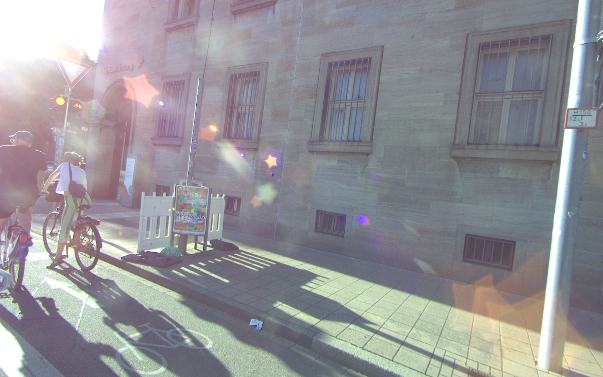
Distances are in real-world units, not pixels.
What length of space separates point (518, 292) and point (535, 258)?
64cm

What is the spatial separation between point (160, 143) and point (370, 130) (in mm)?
7769

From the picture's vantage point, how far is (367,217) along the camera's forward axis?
23.2ft

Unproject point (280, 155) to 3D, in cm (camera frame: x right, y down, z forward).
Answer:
(-61, -109, 844)

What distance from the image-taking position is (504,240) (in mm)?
5869

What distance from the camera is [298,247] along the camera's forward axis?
785cm

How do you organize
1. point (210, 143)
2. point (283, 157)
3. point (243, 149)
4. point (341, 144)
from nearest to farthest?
1. point (341, 144)
2. point (283, 157)
3. point (243, 149)
4. point (210, 143)

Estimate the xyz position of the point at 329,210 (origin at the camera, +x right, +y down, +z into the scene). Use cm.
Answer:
(65, 32, 758)

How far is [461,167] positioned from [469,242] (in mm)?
1421

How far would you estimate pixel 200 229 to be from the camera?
581 centimetres

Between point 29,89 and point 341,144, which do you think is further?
point 29,89

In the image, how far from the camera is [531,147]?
5706 millimetres

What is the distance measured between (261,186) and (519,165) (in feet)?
19.6

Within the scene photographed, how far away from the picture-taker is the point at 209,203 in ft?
19.1

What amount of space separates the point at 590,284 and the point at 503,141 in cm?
271

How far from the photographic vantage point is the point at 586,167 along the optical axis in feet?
10.1

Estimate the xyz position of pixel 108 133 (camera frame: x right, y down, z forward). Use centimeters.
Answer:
(-870, -275, 1389)

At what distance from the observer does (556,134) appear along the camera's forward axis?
17.6ft

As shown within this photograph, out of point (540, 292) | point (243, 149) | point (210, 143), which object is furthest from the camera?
point (210, 143)

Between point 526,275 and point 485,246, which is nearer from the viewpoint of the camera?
point 526,275

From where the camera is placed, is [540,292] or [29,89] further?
[29,89]

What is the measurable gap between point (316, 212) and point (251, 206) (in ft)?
6.93

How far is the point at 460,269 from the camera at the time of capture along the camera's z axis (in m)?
6.03
